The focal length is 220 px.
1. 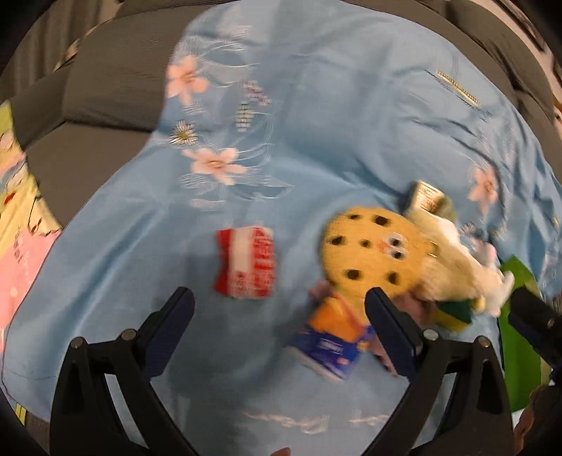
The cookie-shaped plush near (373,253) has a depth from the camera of 20.2 cm.
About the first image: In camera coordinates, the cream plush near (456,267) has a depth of 17.8 cm.
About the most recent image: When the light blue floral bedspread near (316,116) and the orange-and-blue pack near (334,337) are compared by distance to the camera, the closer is the orange-and-blue pack.
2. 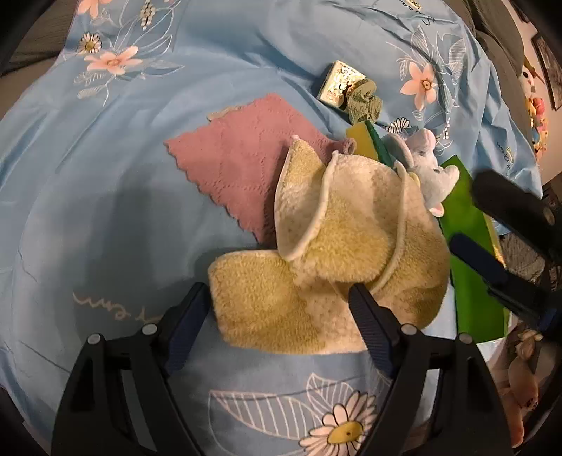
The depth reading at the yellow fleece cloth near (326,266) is 11.3 cm.
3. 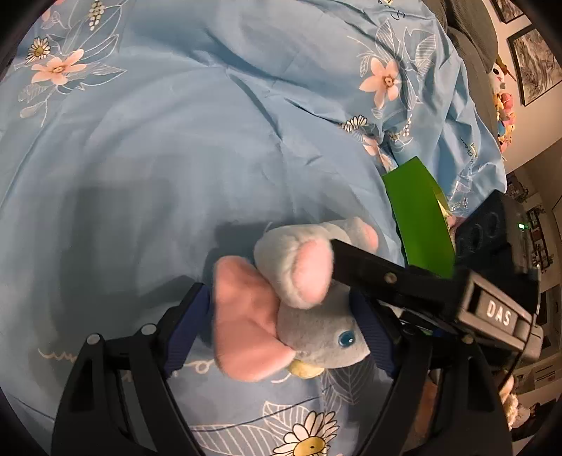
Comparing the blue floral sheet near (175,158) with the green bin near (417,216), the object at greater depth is the green bin.
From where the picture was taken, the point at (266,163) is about 19.3 cm away.
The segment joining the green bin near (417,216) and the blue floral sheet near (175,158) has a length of 29.0 cm.
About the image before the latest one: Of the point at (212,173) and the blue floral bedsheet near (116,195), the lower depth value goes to the blue floral bedsheet near (116,195).
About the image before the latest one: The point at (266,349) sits 10.4 cm from the camera.
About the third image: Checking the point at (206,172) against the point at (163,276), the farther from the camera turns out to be the point at (206,172).
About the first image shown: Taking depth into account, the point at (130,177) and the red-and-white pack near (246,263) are 22.3 cm apart.
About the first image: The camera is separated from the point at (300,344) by 13.7 cm.
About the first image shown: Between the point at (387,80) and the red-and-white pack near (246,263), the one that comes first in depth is the red-and-white pack near (246,263).
